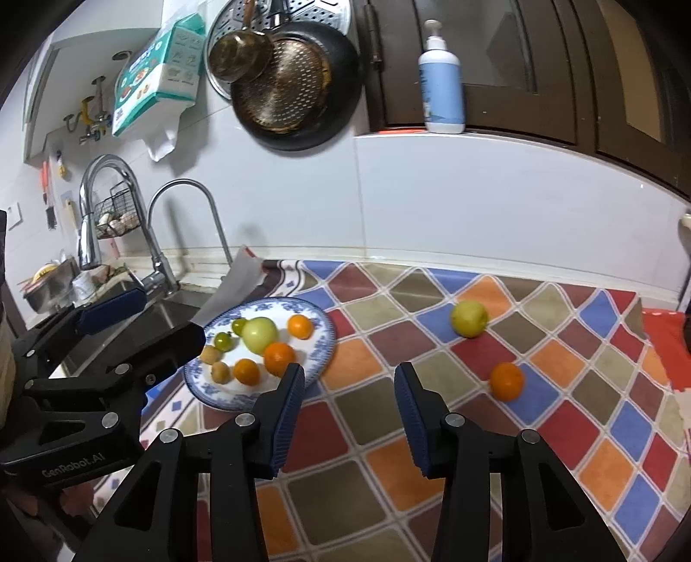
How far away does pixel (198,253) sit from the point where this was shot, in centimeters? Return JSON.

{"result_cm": 58.6}

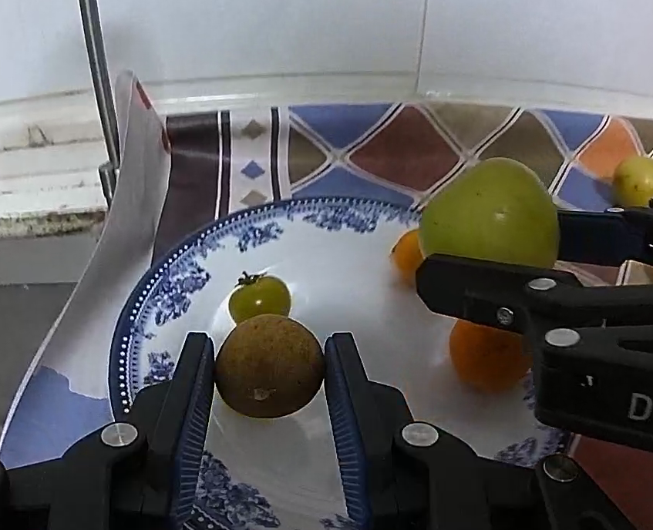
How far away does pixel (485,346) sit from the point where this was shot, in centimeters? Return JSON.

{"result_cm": 18.9}

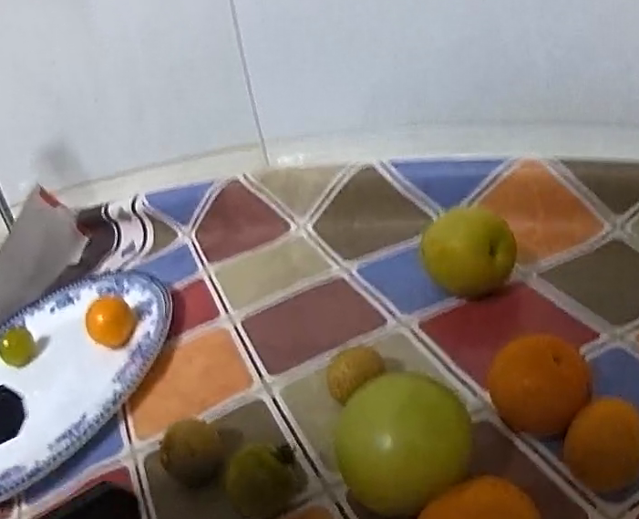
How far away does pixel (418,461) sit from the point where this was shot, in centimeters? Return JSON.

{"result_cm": 16.4}

